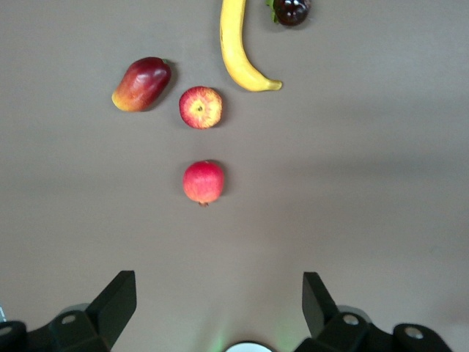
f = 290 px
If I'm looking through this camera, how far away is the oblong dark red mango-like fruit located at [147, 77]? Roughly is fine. The camera is 0.48m from the oblong dark red mango-like fruit located at [147, 77].
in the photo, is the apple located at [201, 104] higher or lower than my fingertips In the photo, the apple located at [201, 104] appears higher than the fingertips.
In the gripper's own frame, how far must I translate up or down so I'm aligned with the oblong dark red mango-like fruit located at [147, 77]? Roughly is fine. For the arm to point straight at the oblong dark red mango-like fruit located at [147, 77], its up/down shift in gripper coordinates is 0.21m up.
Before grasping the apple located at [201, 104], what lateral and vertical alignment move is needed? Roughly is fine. Move the gripper 0.05m to the left and 0.16m up.
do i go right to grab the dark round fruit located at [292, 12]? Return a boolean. true
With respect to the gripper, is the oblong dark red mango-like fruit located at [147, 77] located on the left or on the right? It's left for the oblong dark red mango-like fruit located at [147, 77].
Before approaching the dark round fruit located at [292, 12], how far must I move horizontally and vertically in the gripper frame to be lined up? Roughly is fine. The alignment correction needed for the dark round fruit located at [292, 12] in the tool frame is 0.09m to the right and 0.29m up.
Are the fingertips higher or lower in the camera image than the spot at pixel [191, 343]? In the camera image, the fingertips appear higher than the spot at pixel [191, 343].
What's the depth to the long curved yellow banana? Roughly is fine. About 0.48m from the camera.
